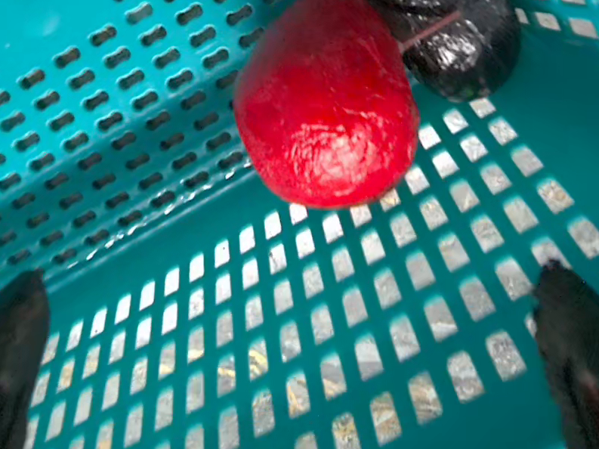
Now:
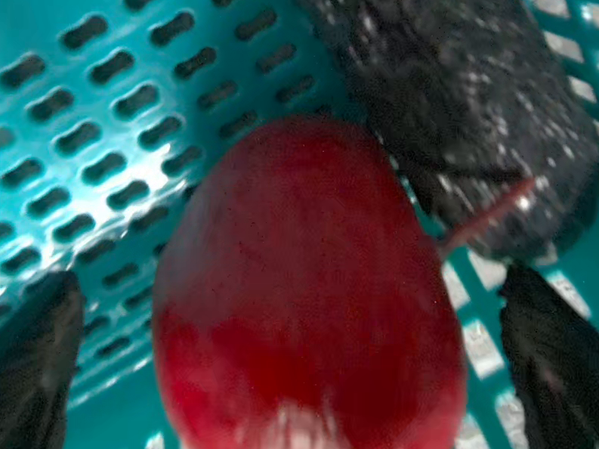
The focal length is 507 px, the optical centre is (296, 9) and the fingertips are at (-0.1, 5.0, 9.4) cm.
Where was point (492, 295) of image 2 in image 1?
[455, 135]
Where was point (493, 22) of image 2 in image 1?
out of view
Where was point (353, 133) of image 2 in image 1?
out of view
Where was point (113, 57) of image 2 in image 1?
out of view
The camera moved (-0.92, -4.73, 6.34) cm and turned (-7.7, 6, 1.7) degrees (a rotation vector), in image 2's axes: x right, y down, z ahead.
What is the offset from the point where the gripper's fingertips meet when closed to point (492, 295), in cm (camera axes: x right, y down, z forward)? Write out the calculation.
Match in image 1: (455, 135)
Lens distortion: small
With the camera's turn undone = (455, 135) rotated by (7.7, -6, -1.7) degrees = (398, 58)
Disparity in y = 58 - 295 = -237 px
Pixels from centre = 58 - 9 = 49 px
Depth = (focal length * move down - pixels from centre * move ahead) / disparity = (507 * (-4.73) - 49 * 6.34) / (-237) = (-2398.11 - 310.66) / (-237) = -2708.77 / (-237) = 11.4 cm
Right of the camera ~ 4.4 cm
Down from the camera ~ 6.0 cm
Offset = (right, down, depth) - fingertips = (4.4, 6.0, 11.4) - (-0.1, 5.0, 9.4) = (4.5, 1.0, 2.0) cm
Between the fingers? maybe
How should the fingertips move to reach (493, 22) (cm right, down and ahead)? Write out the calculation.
Match in image 1: out of view, so can't triangulate
Depth ~ 8.2 cm
Right of the camera = (x - centre x) * depth / focal length = (493 - 296) * 8.2 / 507 = 3.2 cm
Down from the camera = (y - centre y) * depth / focal length = (22 - 9) * 8.2 / 507 = 0.2 cm
Offset = (right, down, depth) - fingertips = (3.2, 0.2, 8.2) - (-0.1, 5.0, 9.4) = (3.3, -4.8, -1.2) cm
Between the fingers? no
